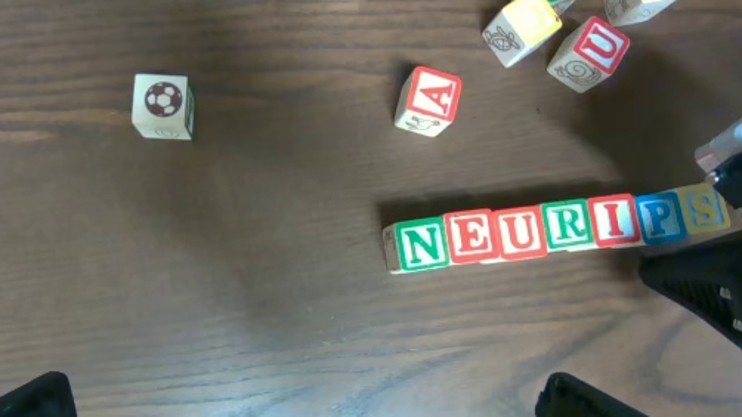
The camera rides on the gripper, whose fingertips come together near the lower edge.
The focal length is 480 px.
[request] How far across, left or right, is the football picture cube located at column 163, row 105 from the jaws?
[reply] 3.1 inches to the left.
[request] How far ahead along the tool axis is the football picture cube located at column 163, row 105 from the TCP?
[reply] Approx. 8.1 inches.
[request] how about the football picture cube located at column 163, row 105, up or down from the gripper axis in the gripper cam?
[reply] Up.
